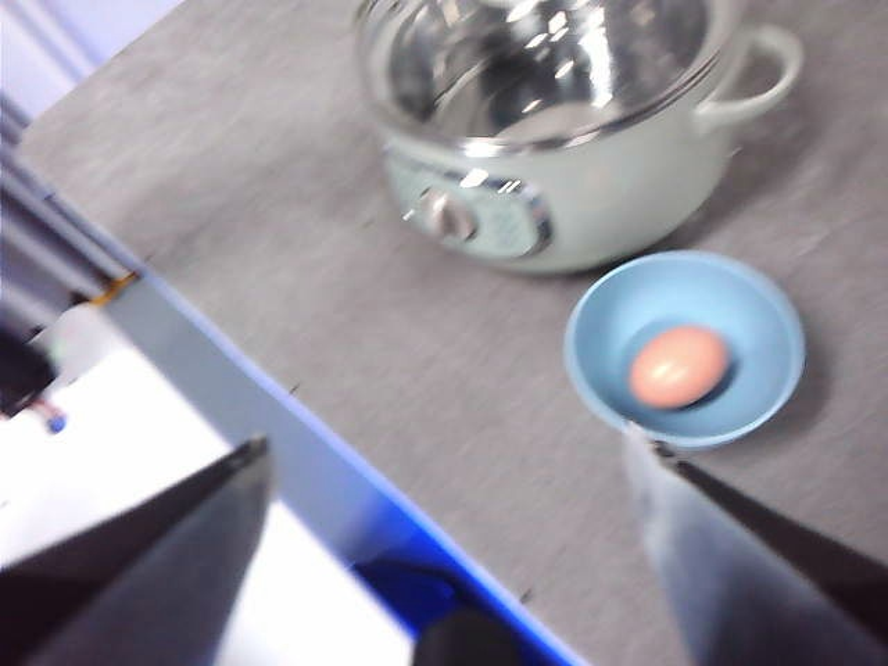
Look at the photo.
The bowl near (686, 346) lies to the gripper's right.
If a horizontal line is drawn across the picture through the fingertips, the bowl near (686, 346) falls above it.
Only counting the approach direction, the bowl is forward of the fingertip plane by 9 inches.
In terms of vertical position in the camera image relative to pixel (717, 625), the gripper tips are further up.
